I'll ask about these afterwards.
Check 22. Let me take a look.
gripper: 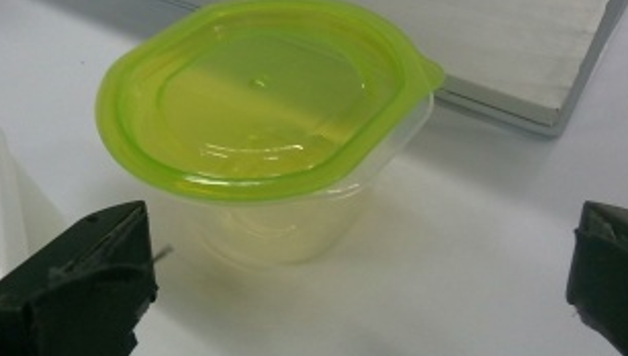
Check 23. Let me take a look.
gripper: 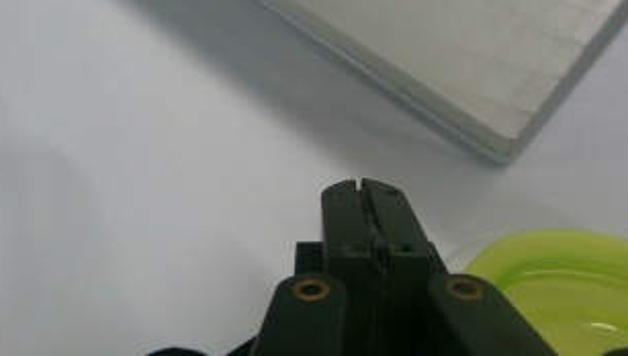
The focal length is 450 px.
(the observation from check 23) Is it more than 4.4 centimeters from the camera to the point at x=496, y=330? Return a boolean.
True
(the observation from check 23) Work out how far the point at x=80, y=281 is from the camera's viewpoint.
About 15.7 centimeters
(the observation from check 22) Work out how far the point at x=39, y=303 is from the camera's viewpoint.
About 5.8 centimeters
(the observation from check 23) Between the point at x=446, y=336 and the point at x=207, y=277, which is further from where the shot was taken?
The point at x=207, y=277
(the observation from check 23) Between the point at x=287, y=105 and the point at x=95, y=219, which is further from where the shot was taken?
The point at x=287, y=105
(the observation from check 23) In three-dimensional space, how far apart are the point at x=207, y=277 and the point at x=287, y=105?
About 8.2 centimeters
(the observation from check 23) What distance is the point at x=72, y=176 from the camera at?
About 17.7 centimeters
